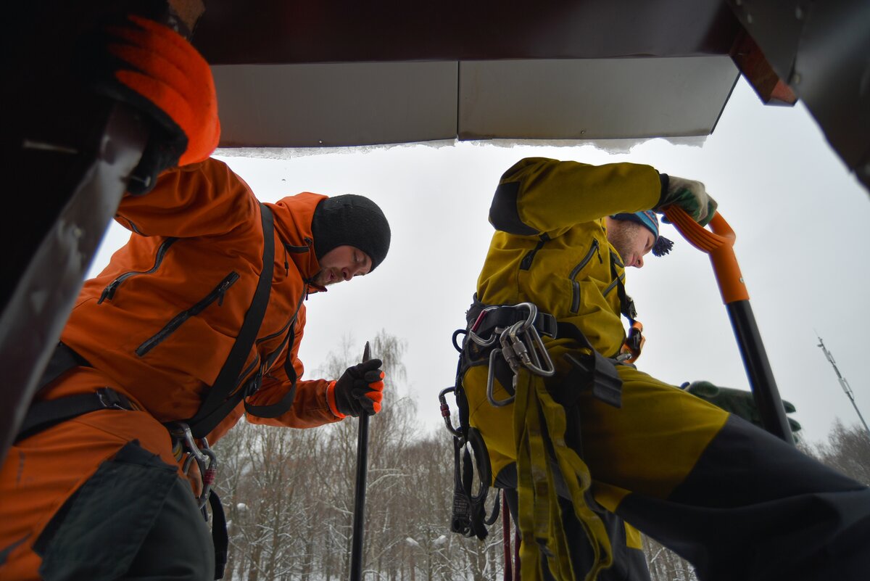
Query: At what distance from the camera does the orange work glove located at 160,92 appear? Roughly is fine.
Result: 0.55 m
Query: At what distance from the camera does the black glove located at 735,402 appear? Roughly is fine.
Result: 1.16 m
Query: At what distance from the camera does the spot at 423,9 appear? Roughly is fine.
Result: 0.77 m
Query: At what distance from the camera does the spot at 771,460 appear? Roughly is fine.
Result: 0.78 m
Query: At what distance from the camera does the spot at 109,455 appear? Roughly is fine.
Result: 0.87 m
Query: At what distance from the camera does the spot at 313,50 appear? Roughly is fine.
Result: 0.81 m
